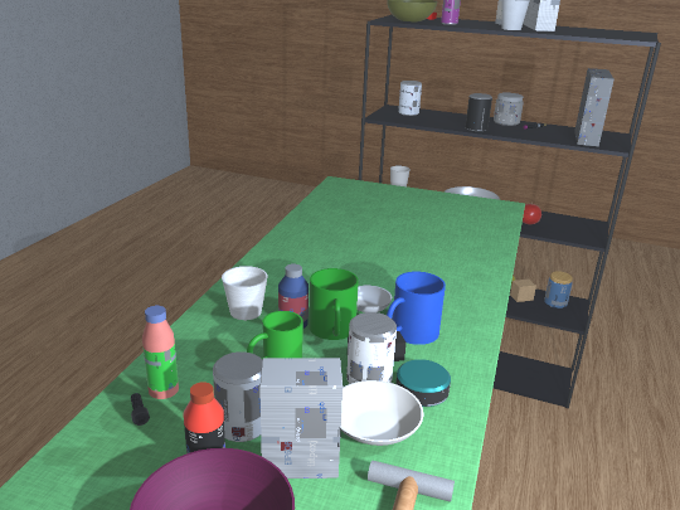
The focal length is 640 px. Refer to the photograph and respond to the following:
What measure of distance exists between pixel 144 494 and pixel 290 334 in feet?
1.161

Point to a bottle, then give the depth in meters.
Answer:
(159,354), 0.953 meters

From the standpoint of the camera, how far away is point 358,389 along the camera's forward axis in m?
0.993

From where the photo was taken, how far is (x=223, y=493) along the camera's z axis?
0.807 metres

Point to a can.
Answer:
[239, 394]

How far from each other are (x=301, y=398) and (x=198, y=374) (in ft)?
1.033

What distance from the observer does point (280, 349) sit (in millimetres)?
1040

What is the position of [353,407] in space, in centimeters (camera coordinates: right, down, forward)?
(2.0, 23.3, 97.8)

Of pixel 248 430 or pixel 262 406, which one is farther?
pixel 248 430

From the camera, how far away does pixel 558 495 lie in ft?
6.547

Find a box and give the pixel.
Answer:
(301, 416)

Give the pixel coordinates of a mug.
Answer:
[417,307]

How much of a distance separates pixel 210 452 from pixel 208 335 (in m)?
0.365

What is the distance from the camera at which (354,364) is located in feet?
3.318

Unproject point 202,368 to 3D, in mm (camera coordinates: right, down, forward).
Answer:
(-231, 190, 1065)

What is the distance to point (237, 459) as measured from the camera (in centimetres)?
81.4

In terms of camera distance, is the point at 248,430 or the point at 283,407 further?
the point at 248,430

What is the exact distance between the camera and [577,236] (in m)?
2.184

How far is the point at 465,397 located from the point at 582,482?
1271 millimetres

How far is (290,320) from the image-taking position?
3.566 ft
